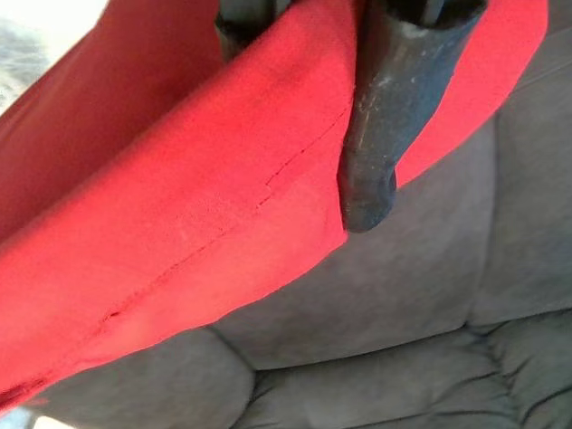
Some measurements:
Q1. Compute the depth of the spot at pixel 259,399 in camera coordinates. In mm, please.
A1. 785

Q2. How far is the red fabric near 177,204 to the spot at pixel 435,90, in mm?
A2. 45

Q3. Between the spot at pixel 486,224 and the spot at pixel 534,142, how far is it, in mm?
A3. 121

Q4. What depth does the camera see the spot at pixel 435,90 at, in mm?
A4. 57

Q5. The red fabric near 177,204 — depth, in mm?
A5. 61

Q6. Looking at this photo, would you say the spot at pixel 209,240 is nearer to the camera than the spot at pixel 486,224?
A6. yes

